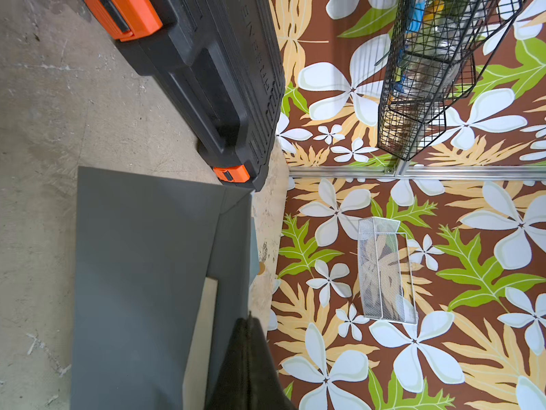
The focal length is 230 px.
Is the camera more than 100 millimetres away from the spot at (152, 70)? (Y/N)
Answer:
Y
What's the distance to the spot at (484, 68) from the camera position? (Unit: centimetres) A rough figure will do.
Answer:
46 centimetres
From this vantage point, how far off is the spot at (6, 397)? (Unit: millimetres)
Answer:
144 millimetres
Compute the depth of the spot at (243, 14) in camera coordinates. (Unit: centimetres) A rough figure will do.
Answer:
29 centimetres
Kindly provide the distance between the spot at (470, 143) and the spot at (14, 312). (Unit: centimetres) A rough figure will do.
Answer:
96 centimetres
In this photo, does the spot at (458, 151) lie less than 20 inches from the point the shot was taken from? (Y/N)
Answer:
N
